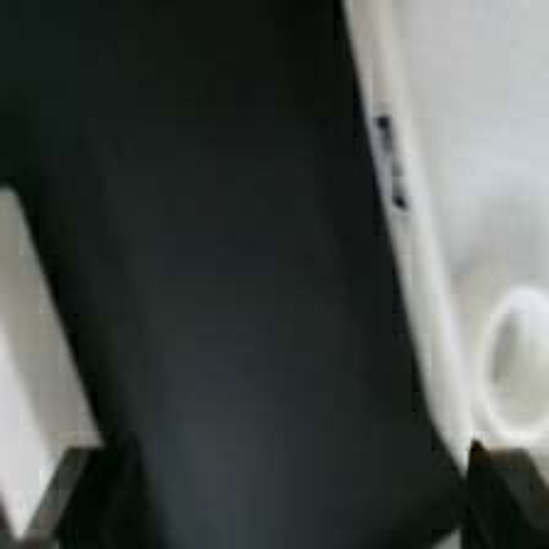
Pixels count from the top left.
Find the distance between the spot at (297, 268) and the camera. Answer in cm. 16.1 centimeters
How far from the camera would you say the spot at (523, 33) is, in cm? 14.9 centimeters
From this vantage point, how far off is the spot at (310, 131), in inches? 6.1 inches
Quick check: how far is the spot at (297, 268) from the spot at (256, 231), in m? 0.019 meters
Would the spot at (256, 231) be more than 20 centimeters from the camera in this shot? no
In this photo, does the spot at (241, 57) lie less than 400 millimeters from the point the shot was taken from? yes
